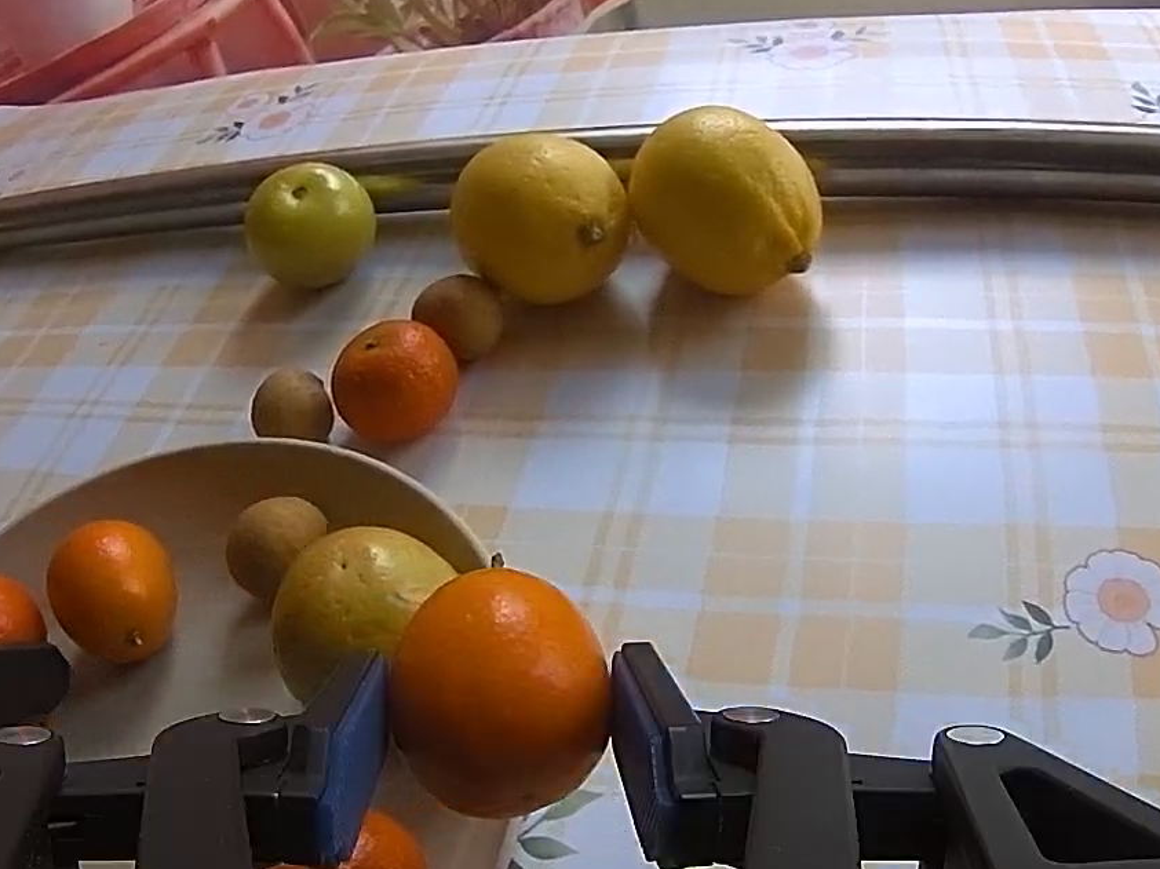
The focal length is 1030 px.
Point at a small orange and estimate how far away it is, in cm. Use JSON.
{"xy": [397, 369], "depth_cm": 29.7}
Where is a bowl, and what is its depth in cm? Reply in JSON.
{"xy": [183, 495], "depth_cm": 29.0}
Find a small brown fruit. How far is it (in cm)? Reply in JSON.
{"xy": [290, 401], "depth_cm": 30.8}
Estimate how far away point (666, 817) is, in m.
0.10
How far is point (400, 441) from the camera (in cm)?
30.5
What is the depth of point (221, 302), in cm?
39.5
